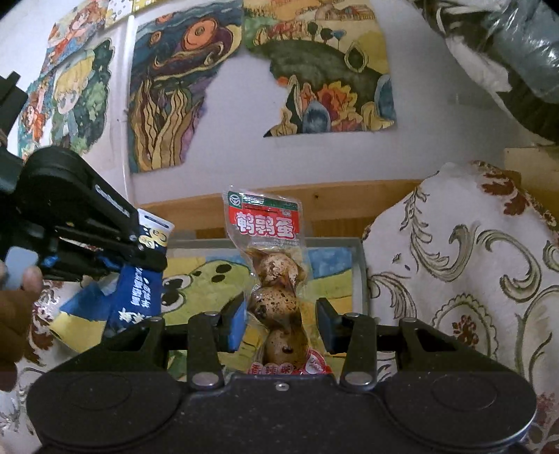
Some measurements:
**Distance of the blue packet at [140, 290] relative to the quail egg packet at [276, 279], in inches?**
Roughly 4.2 inches

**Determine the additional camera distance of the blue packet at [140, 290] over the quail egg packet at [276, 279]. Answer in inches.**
Roughly 1.0 inches

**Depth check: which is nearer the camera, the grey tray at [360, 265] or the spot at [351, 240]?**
The grey tray at [360, 265]

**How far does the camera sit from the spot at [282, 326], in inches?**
Roughly 5.0 inches

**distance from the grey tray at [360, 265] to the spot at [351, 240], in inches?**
Roughly 2.1 inches

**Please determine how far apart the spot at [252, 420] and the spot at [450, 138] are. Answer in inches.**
Roughly 21.0 inches

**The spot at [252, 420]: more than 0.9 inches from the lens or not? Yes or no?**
Yes

